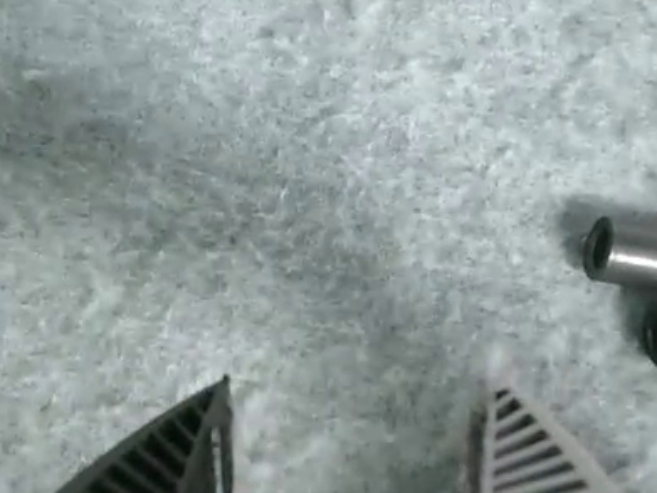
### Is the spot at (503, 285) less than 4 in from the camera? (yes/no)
No

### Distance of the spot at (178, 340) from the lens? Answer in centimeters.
20.4 cm

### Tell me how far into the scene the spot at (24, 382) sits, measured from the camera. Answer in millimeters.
199 mm

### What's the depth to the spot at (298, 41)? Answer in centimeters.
22.0 cm

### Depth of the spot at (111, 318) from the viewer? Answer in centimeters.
20.4 cm

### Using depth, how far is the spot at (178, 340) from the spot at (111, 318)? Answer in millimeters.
20 mm

